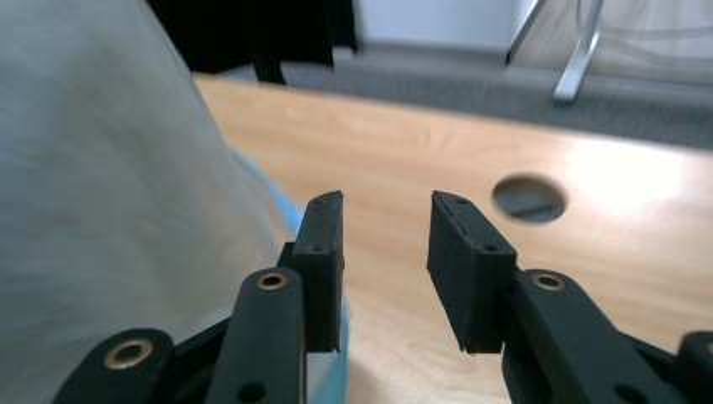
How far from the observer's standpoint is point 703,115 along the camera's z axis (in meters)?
1.165

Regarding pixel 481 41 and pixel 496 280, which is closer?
pixel 496 280

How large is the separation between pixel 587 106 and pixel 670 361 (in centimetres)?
149.1

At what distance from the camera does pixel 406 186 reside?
290 mm

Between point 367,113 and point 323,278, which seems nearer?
point 323,278

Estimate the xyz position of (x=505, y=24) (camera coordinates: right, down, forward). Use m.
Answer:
(0.599, -0.709, 1.455)

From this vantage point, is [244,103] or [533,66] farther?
[533,66]

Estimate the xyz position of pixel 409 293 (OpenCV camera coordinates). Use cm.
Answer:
(3.3, 5.7, 22.4)

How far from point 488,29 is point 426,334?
1588 mm

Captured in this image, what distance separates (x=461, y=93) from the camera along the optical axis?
1464 millimetres

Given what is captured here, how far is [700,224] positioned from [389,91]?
1.421 meters

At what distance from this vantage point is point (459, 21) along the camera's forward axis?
151.8cm

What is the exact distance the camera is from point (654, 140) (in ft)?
3.693

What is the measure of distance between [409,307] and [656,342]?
124 millimetres

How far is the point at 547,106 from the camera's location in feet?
4.334

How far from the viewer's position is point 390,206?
27.7cm

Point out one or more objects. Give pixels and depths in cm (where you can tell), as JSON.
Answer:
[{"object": "counter", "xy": [387, 169], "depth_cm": 30.7}, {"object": "bag", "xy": [101, 169]}]

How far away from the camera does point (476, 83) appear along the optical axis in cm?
149.6
